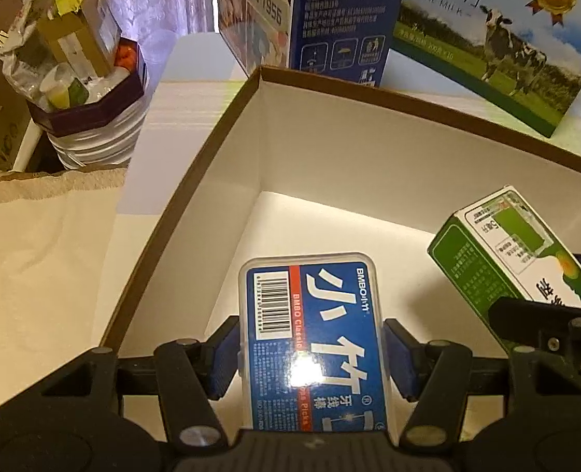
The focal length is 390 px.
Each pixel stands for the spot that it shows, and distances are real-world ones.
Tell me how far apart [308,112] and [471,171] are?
0.111m

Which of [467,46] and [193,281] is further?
[467,46]

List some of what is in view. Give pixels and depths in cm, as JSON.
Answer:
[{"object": "open box", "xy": [200, 194], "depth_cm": 18.0}, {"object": "table", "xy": [200, 96], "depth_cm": 36.6}, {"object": "slanted green carton", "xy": [516, 256], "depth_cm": 14.9}, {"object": "blue floss-pick case", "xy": [316, 329], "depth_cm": 13.6}, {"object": "full bin", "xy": [86, 111], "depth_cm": 71.8}, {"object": "cow", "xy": [500, 22], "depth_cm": 32.1}]

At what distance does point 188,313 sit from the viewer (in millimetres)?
203

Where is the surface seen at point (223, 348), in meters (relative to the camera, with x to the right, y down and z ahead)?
(-0.021, 0.035, 0.117)

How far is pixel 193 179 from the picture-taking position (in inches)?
6.77

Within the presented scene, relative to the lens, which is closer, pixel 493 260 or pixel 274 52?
pixel 493 260

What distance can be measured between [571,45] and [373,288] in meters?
0.358

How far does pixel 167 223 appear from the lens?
0.157 meters

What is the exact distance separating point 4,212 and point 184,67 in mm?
524

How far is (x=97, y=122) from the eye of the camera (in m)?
0.749

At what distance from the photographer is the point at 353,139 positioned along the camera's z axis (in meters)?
0.237

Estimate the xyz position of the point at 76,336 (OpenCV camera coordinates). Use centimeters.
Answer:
(-32.4, 15.1, 50.7)

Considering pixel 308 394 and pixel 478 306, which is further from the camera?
pixel 478 306

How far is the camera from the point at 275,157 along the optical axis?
271mm

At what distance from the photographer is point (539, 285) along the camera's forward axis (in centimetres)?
14.1

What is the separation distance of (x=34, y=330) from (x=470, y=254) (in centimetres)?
61.3

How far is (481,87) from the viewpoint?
393 millimetres
